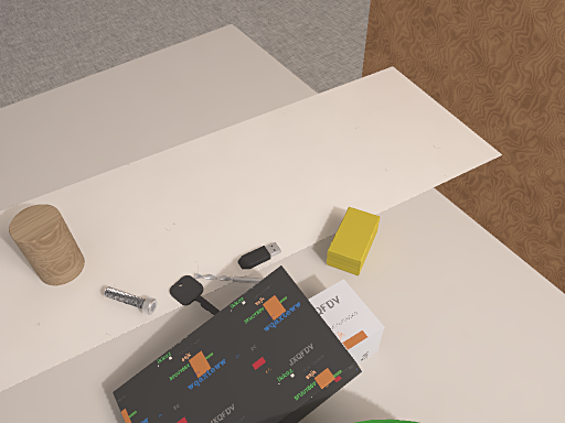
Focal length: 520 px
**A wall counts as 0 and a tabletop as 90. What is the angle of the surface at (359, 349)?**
About 1°.

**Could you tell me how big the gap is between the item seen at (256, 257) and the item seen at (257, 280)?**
About 9 millimeters.

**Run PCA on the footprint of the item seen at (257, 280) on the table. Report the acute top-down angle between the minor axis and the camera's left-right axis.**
About 83°.

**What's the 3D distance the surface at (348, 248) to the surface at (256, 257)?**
About 89 millimeters.

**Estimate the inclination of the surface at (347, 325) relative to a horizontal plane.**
About 0°.

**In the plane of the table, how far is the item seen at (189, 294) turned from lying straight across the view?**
About 40°.

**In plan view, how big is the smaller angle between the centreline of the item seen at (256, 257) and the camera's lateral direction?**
About 30°.

